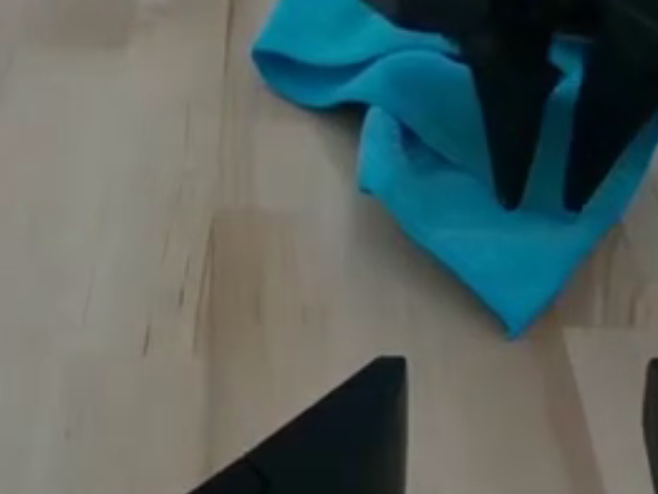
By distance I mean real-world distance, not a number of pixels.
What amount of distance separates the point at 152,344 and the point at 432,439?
10.4cm

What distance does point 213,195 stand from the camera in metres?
0.352

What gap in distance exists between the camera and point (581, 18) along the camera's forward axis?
0.986 feet

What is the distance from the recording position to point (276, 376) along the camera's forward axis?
11.59 inches

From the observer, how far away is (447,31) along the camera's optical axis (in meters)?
0.290

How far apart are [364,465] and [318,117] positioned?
0.328 metres

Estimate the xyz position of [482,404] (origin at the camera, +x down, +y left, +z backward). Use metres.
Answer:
(0.058, -0.057, -0.293)

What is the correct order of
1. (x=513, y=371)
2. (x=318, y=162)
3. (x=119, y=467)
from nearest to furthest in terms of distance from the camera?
1. (x=119, y=467)
2. (x=513, y=371)
3. (x=318, y=162)

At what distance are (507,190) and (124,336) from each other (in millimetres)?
162

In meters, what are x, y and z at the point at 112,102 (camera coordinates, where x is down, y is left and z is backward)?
(-0.064, 0.094, -0.385)

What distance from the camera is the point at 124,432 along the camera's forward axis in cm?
27.6

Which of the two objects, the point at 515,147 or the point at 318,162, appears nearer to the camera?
the point at 515,147

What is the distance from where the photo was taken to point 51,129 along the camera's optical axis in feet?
1.213

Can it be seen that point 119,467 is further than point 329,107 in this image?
No

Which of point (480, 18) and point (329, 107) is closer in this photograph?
point (480, 18)

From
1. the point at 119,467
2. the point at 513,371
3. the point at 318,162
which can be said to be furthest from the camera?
the point at 318,162

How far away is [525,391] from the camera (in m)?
0.298

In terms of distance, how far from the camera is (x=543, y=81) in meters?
0.310

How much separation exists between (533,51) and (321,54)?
0.122m

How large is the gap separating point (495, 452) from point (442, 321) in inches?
2.30

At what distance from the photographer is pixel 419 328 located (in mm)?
315

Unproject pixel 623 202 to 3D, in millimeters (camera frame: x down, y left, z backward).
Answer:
(-20, -130, -345)

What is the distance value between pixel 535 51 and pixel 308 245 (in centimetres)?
11.8
